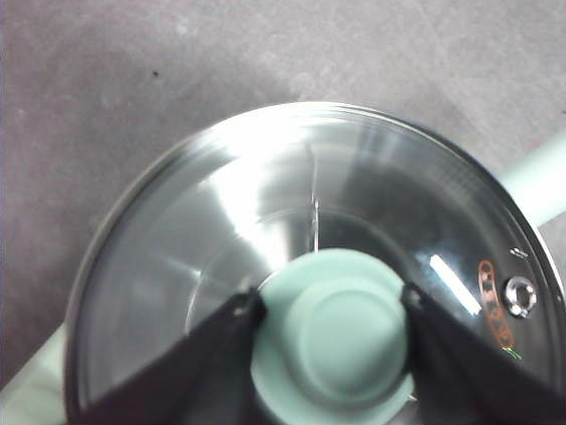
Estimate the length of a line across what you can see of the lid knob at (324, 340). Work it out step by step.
True size ~ 3.7 cm
Opposite edges: (254, 340), (408, 340)
Size in pixels = 408 - 254 = 154 px
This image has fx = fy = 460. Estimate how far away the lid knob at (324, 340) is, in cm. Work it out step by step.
Depth = focal length * true size / size in pixels = 460 * 3.7 / 154 = 11.1 cm
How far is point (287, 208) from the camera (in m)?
0.173
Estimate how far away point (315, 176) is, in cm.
17.0
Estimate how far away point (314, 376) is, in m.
0.103
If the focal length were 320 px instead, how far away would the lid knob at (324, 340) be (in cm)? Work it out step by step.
Depth = focal length * true size / size in pixels = 320 * 3.7 / 154 = 7.7 cm
